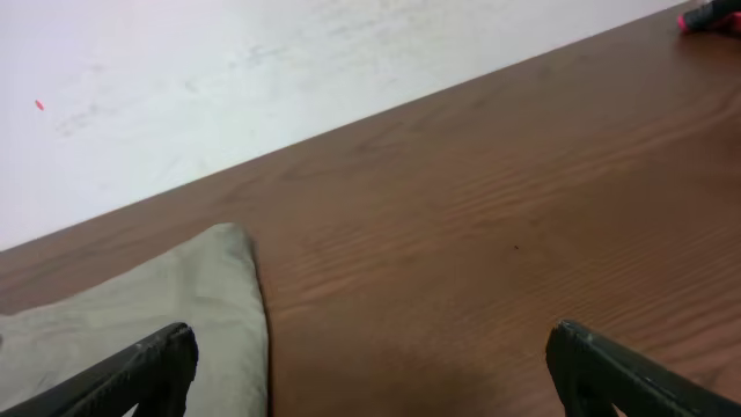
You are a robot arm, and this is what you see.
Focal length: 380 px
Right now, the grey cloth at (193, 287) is 293 mm from the gripper tips.
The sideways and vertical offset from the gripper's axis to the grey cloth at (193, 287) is 161 mm left and 140 mm down.
